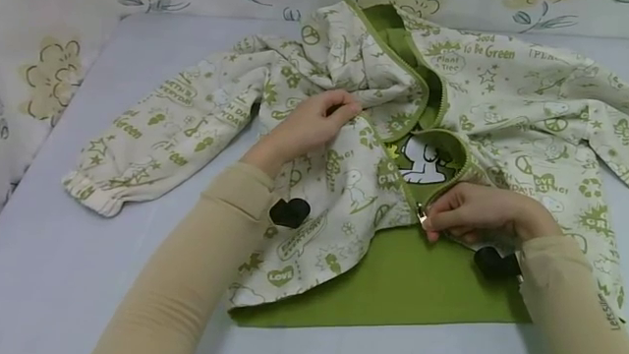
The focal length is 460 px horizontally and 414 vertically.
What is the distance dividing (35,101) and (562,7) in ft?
2.467

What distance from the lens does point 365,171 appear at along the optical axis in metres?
0.502

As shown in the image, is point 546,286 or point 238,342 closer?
point 546,286

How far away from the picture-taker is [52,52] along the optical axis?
65.8 centimetres

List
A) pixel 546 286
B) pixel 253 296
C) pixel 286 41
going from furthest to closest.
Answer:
pixel 286 41
pixel 253 296
pixel 546 286

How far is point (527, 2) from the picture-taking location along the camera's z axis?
0.626m

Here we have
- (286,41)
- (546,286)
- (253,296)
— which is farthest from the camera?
(286,41)

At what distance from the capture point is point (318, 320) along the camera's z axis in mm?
504

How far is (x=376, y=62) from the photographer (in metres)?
0.551

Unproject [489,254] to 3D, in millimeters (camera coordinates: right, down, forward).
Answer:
(192, 96, 497)

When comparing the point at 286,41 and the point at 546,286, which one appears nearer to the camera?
the point at 546,286

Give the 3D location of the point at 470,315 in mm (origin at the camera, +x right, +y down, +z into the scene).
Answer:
(166, 163, 490)

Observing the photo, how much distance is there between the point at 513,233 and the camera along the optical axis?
1.523 feet

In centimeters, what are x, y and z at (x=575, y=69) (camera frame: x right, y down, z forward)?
(34.7, -15.7, 55.4)

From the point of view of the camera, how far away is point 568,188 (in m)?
0.539

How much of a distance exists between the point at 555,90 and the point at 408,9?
10.64 inches

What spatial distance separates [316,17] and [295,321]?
15.90 inches

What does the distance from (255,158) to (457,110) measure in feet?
0.840

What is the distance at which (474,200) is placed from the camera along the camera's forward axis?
470 millimetres

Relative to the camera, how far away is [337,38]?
560 millimetres

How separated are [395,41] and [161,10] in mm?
390

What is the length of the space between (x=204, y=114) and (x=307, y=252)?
27.3cm
